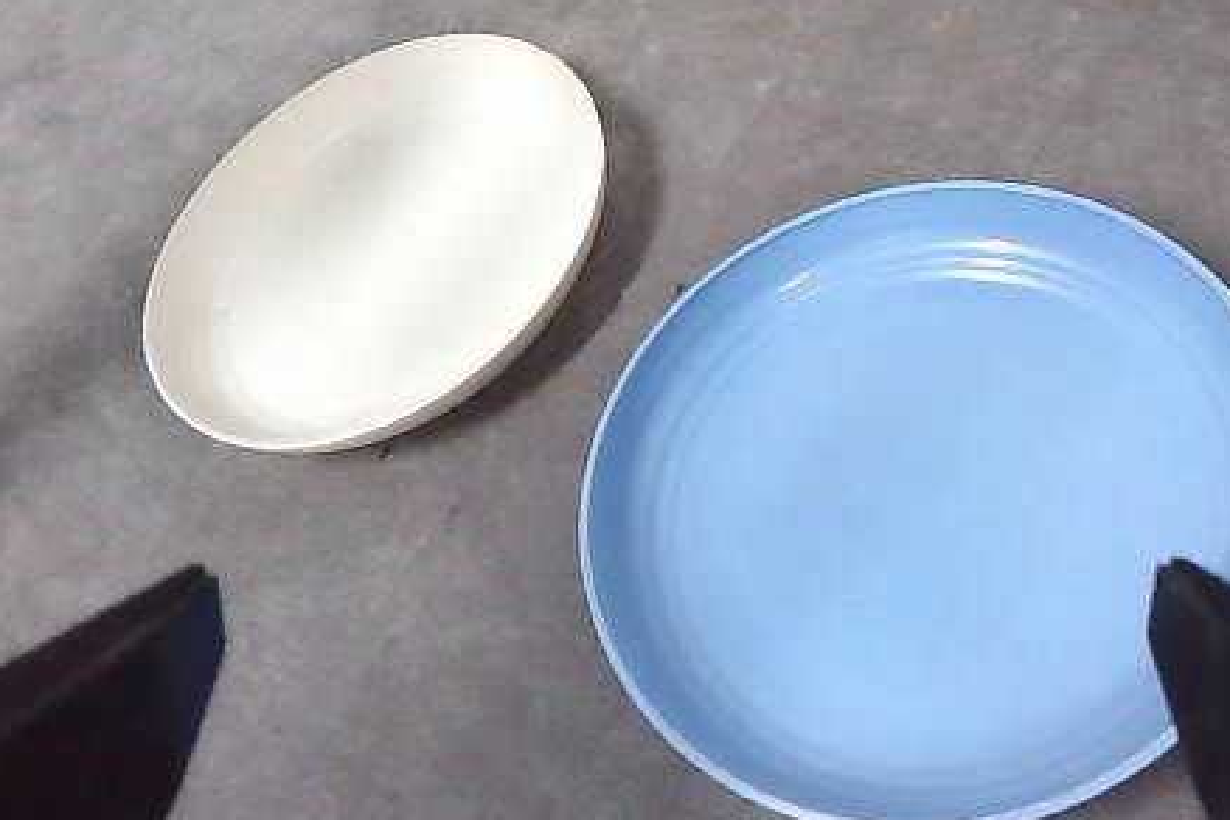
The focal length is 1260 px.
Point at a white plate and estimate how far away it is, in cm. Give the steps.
Pixel: (391, 234)
Edges: (197, 429), (560, 65)
Size in the image = sqrt((560 - 197)^2 + (429 - 65)^2) = 514 px
True size ≈ 19.6 cm
Distance = focal length * true size / size in the image = 1260 * 19.6 / 514 = 48.0 cm
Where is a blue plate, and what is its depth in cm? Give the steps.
Pixel: (902, 459)
Edges: (730, 786), (1139, 226)
Size in the image = sqrt((1139 - 730)^2 + (786 - 226)^2) = 693 px
True size ≈ 19.4 cm
Distance = focal length * true size / size in the image = 1260 * 19.4 / 693 = 35.3 cm
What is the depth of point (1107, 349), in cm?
37.1
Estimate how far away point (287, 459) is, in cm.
47.5
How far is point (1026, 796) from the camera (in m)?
0.306
